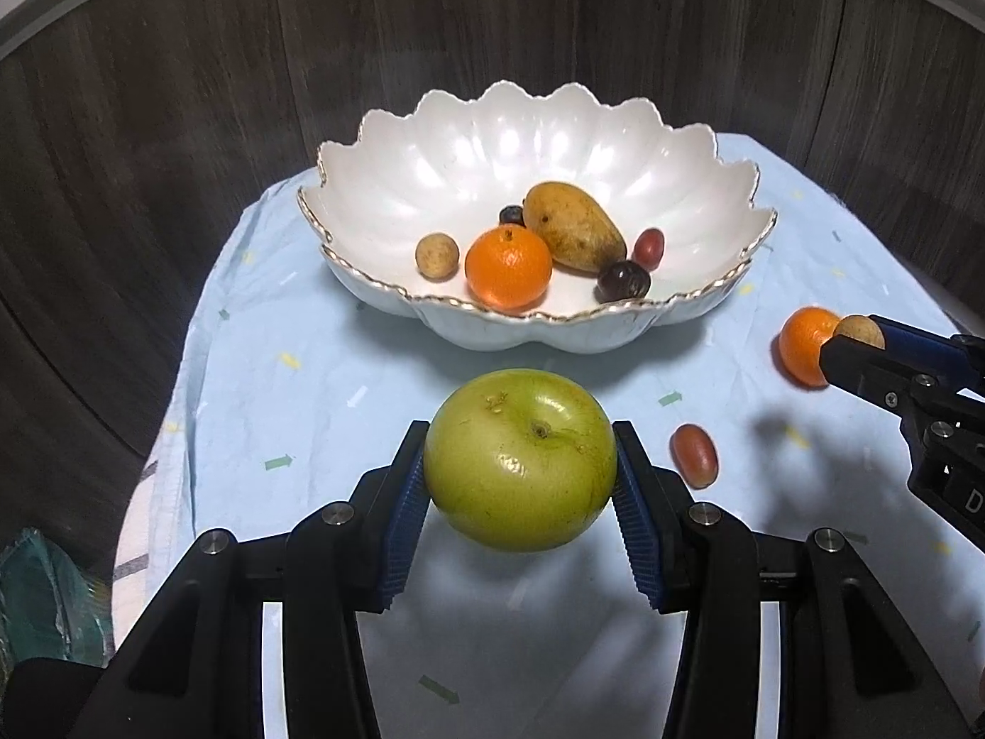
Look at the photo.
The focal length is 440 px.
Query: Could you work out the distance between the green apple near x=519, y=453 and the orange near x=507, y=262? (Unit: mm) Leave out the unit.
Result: 142
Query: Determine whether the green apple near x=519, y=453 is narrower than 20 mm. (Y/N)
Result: N
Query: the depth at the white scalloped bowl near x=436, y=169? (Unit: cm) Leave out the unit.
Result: 32.2
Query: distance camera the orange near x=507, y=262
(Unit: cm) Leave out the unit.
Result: 21.7
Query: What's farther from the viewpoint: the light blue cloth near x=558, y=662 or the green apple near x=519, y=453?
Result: light blue cloth
